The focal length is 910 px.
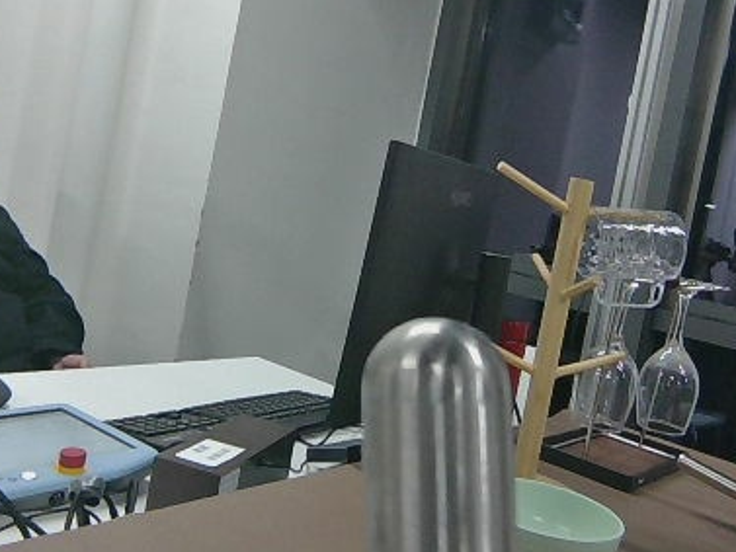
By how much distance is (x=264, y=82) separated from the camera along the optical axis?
243.4cm

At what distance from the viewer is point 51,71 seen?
2.530m

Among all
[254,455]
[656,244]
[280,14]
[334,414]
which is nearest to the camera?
[656,244]

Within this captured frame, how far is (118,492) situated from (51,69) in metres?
1.807

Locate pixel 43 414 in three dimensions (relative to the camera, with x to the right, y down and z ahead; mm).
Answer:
(-411, 175, 1171)

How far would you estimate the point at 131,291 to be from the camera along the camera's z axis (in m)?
2.481

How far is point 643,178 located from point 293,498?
821 millimetres

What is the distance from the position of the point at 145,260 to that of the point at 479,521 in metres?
2.406

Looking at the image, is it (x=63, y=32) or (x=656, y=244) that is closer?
(x=656, y=244)

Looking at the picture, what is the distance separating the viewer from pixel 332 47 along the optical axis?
2626mm

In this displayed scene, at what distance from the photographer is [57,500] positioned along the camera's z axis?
0.969 metres

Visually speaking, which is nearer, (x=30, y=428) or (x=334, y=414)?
(x=334, y=414)

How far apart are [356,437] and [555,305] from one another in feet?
1.681

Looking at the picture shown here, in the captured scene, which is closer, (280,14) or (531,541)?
(531,541)

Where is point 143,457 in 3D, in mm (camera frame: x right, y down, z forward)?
(-259, 209, 1068)

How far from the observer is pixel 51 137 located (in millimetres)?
2537

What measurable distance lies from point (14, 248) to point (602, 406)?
150.0 centimetres

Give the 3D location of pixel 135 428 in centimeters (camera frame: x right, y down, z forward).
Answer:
(-30.3, 19.8, 120.4)

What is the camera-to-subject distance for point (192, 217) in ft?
7.797

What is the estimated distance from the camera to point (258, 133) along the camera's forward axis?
2.457 meters

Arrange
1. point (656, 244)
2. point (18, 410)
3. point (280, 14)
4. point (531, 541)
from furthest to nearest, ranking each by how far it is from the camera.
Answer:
point (280, 14)
point (18, 410)
point (656, 244)
point (531, 541)

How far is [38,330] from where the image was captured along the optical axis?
6.713ft

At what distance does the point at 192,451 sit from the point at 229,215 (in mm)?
1462
